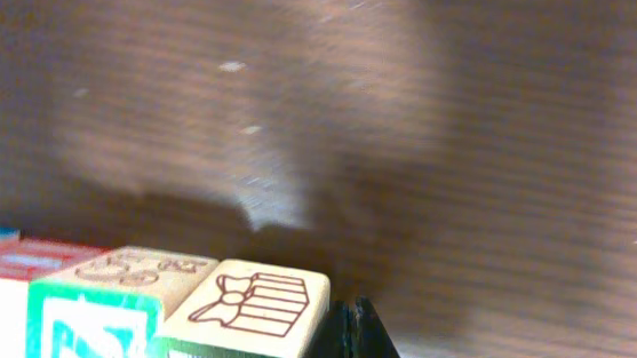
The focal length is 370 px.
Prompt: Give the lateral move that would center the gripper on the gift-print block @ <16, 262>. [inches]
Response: Left: 3.0 inches.

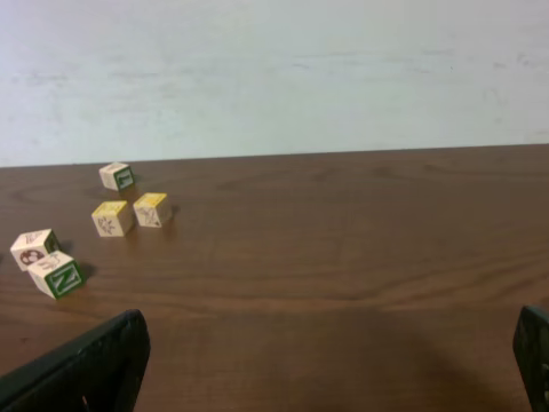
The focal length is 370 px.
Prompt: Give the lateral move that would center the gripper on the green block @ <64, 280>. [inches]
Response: Left: 9.7 inches.

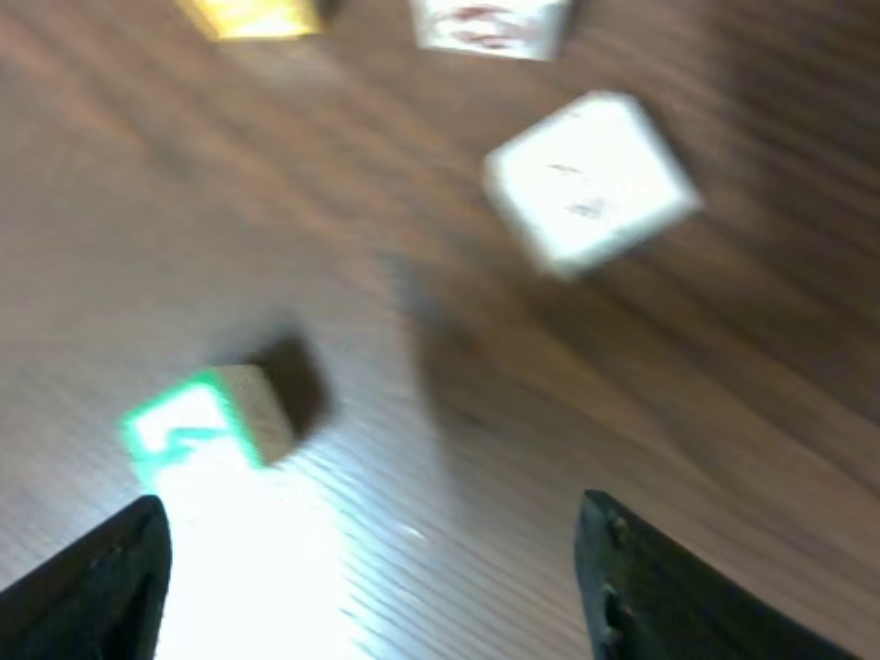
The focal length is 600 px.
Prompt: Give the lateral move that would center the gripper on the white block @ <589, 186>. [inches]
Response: Right: 2.0 inches.

